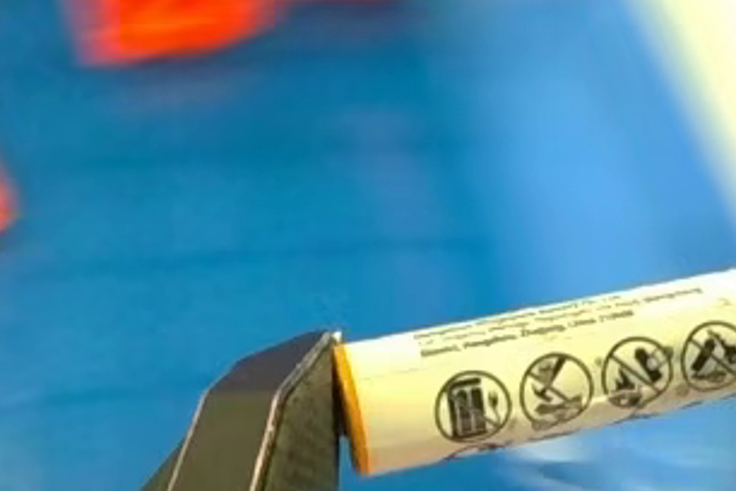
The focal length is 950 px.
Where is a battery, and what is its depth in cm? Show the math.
Location: (527, 376)
Edge pixels: (553, 303), (577, 429)
Span in pixels = √((577 − 553)² + (429 − 303)²) = 128 px
True span ≈ 1.4 cm
Depth = focal length × true span ÷ span in pixels = 950 × 1.4 ÷ 128 = 10.4 cm
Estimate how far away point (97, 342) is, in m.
0.179
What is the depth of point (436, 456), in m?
0.099
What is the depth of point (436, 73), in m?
0.225
